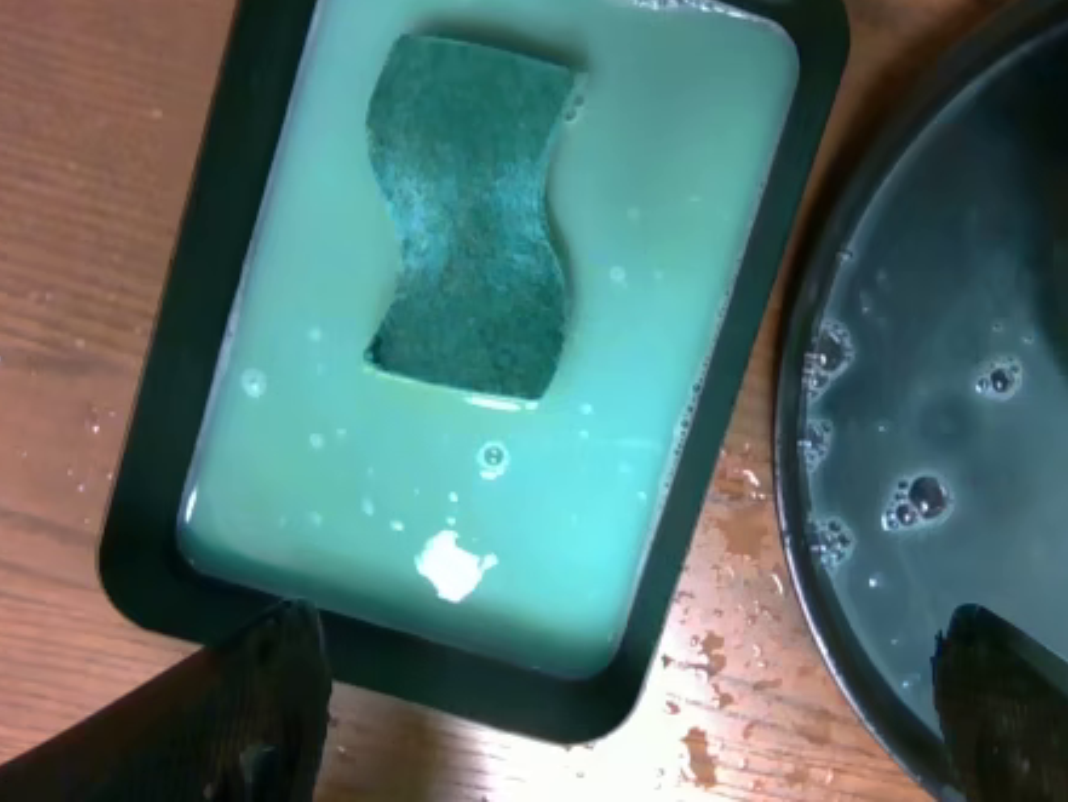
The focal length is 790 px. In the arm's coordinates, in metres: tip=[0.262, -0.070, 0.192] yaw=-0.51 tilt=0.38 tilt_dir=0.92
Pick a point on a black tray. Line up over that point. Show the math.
Black tray: pixel (943, 367)
Where the gripper would land: (601, 417)
Gap right in the picture ≈ 0.129 m
Gap up in the picture ≈ 0.019 m
Picture right, in the arm's axes = (cos(yaw), sin(yaw)) = (cos(-0.51), sin(-0.51)) = (0.873, -0.488)
Picture up, in the arm's axes = (-sin(yaw), cos(yaw)) = (0.488, 0.873)
Move = gap right × picture right + gap up × picture up = 0.129 × (0.873, -0.488) + 0.019 × (0.488, 0.873) = (0.122, -0.046) m
New position = tip + move = (0.262, -0.070) + (0.122, -0.046) = (0.384, -0.116) m
Length of the move = √(0.122² + (-0.046)²) = 0.130 m
Lined up before moving (within 0.02 m)? 0.130 ≥ 0.02, so no
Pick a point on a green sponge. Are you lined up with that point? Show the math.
Green sponge: pixel (478, 221)
Where the gripper would land: (601, 417)
Gap right in the picture ≈ -0.042 m
Gap up in the picture ≈ 0.068 m
Picture right, in the arm's axes = (cos(yaw), sin(yaw)) = (cos(-0.51), sin(-0.51)) = (0.873, -0.488)
Picture up, in the arm's axes = (-sin(yaw), cos(yaw)) = (0.488, 0.873)
Move = gap right × picture right + gap up × picture up = -0.042 × (0.873, -0.488) + 0.068 × (0.488, 0.873) = (-0.003, 0.080) m
New position = tip + move = (0.262, -0.070) + (-0.003, 0.080) = (0.259, 0.010) m
Length of the move = √((-0.003)² + 0.080²) = 0.080 m
Lined up (within 0.02 m)? 0.080 ≥ 0.02, so no
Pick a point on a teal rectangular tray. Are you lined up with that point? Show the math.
Teal rectangular tray: pixel (168, 439)
Where the gripper would land: (601, 417)
Gap right in the picture ≈ -0.152 m
Gap up in the picture ≈ -0.007 m
Picture right, in the arm's axes = (cos(yaw), sin(yaw)) = (cos(-0.51), sin(-0.51)) = (0.873, -0.488)
Picture up, in the arm's axes = (-sin(yaw), cos(yaw)) = (0.488, 0.873)
Move = gap right × picture right + gap up × picture up = -0.152 × (0.873, -0.488) + (-0.007) × (0.488, 0.873) = (-0.136, 0.068) m
New position = tip + move = (0.262, -0.070) + (-0.136, 0.068) = (0.126, -0.002) m
Length of the move = √((-0.136)² + 0.068²) = 0.152 m
Lined up (within 0.02 m)? 0.152 ≥ 0.02, so no
